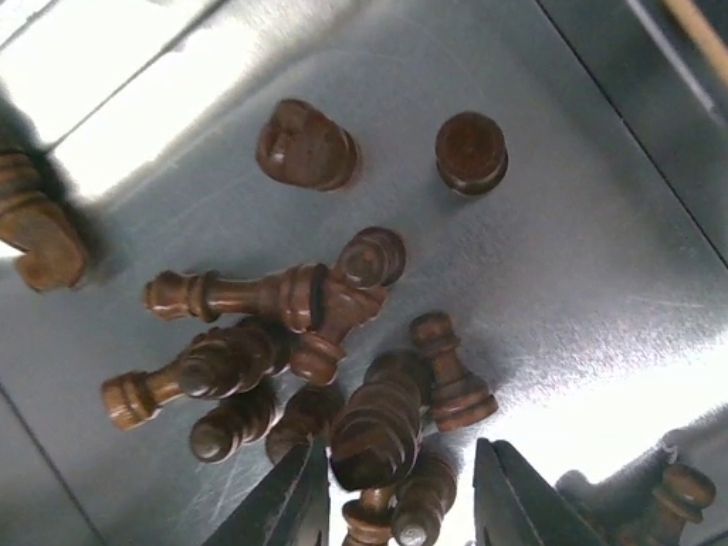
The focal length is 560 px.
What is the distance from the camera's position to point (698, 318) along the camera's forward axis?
0.13 metres

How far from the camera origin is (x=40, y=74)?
0.13 metres

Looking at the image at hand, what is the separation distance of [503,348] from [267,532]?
0.09 m

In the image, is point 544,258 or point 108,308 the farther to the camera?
point 108,308

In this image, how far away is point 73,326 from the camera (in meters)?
0.16

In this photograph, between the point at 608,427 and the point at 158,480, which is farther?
the point at 158,480

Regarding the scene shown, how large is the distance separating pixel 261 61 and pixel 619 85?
8.7cm

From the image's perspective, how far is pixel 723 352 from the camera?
0.412ft

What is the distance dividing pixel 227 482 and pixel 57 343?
0.209 ft

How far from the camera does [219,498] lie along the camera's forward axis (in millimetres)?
155

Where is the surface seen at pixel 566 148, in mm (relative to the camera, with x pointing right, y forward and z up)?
(48, 131, 30)

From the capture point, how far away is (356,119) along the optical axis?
0.462ft

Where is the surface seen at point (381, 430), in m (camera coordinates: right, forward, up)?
(0.003, 0.098, -0.028)

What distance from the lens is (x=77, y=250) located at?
0.15 meters

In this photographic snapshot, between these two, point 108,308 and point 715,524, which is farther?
point 108,308

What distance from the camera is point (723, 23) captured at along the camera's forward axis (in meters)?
0.13

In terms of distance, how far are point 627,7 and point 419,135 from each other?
0.06 metres

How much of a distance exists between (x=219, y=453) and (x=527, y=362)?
76mm

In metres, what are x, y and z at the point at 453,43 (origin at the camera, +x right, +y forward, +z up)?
(0.022, 0.135, 0.056)

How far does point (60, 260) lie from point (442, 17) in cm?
11.5

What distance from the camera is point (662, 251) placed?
0.418 feet
